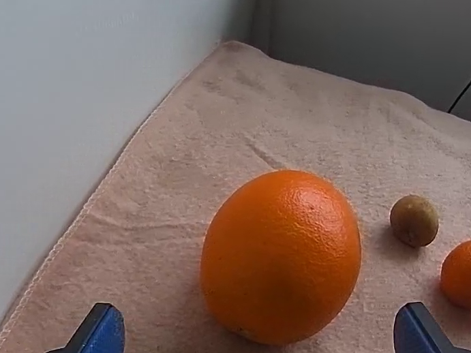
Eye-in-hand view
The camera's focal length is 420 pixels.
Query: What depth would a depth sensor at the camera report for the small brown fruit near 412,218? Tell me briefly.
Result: Around 9 in.
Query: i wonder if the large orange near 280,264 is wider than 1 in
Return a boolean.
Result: True
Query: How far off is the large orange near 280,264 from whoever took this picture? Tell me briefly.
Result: Estimated at 6 in.
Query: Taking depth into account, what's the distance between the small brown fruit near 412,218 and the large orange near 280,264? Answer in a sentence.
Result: My estimate is 4 in.
